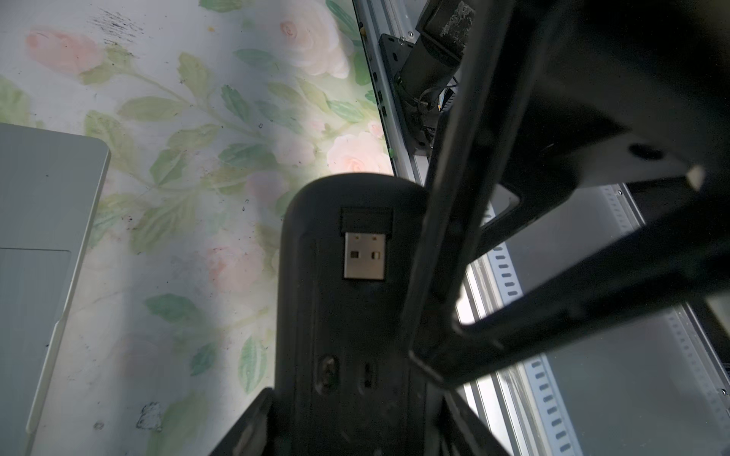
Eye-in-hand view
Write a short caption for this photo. Gripper holding an upturned black mouse
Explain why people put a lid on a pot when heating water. A lid traps heat and steam, so the water boils sooner.
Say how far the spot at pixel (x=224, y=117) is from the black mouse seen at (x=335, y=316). 0.241 m
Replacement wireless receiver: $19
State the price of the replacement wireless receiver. $19
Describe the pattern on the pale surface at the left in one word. Floral
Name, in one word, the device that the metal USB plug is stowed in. Mouse
